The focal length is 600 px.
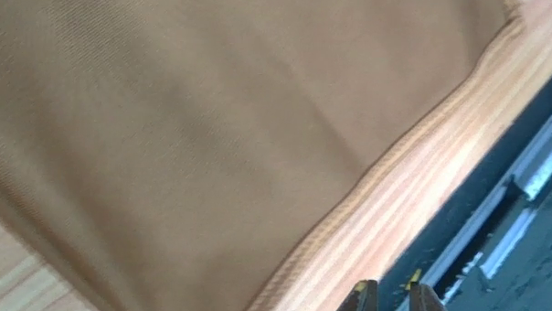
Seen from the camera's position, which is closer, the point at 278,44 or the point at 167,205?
the point at 167,205

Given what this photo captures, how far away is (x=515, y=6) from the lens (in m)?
0.305

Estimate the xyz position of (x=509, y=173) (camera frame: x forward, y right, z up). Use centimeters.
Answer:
(32.1, 13.2, -0.9)

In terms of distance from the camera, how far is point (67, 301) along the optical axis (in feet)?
0.618

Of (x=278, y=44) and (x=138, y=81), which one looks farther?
(x=278, y=44)

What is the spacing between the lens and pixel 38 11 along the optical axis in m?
0.181

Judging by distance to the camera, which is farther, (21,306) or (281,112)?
(281,112)

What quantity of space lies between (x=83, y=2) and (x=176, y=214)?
0.225 ft

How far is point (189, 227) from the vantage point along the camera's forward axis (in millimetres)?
209

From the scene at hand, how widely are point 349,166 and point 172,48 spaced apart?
0.085 metres

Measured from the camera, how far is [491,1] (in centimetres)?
29.4

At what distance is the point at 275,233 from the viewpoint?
0.229 meters

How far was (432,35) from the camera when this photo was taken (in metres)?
0.270

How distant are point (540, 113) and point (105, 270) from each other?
0.834 ft

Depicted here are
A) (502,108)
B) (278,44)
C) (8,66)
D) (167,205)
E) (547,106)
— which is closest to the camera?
(8,66)

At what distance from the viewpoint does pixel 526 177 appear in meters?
0.326

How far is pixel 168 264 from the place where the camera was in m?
0.205

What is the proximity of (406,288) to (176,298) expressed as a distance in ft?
0.390

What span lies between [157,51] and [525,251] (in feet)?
0.774

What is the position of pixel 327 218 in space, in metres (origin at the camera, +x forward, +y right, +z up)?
(0.242, 0.021, -0.026)

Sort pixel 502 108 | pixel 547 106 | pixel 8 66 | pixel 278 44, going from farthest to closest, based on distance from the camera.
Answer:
pixel 547 106
pixel 502 108
pixel 278 44
pixel 8 66

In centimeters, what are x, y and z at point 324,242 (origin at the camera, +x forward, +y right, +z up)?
(24.3, 2.0, -3.6)

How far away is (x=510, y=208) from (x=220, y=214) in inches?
7.09
